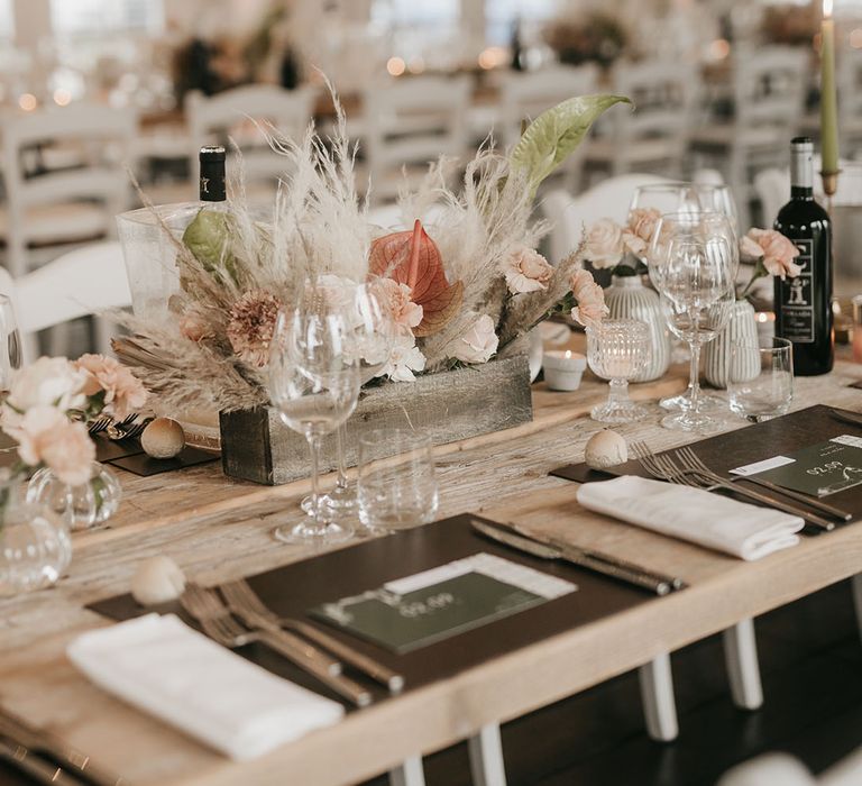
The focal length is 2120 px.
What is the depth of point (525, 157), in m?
2.172
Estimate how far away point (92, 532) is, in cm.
184.8
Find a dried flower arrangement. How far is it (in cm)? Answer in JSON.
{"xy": [335, 235], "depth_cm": 194.9}
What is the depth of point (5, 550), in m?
1.700
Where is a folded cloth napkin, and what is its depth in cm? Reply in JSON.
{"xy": [199, 686], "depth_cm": 148.7}
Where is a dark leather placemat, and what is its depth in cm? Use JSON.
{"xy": [399, 565], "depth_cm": 171.8}
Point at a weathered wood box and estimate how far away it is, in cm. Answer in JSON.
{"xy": [384, 409], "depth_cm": 202.7}
